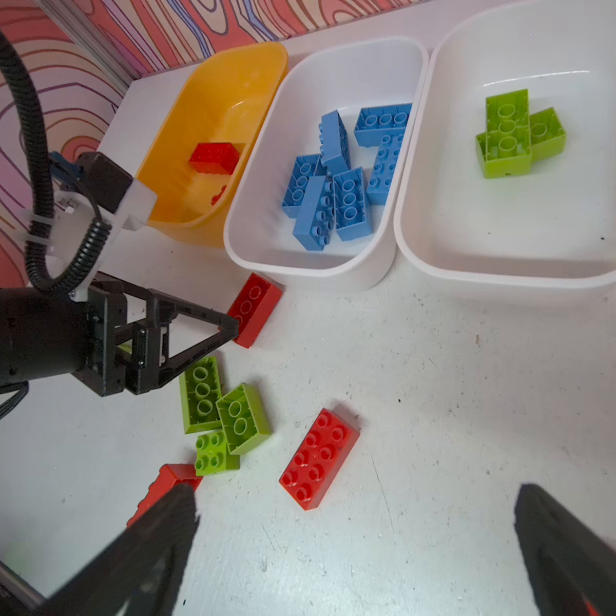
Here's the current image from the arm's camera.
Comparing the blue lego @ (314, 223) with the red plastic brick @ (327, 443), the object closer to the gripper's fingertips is the red plastic brick.
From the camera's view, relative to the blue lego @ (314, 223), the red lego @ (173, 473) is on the left.
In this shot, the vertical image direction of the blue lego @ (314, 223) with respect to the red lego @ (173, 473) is up.
